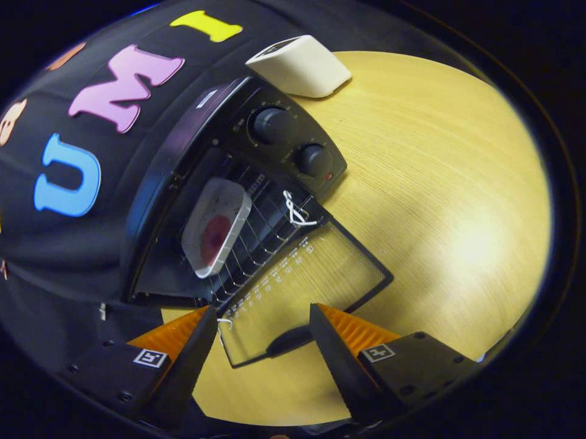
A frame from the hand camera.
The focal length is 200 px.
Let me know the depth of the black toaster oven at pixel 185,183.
147 millimeters
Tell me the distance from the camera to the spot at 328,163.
204 millimeters
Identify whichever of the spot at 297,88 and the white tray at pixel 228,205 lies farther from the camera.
The spot at 297,88
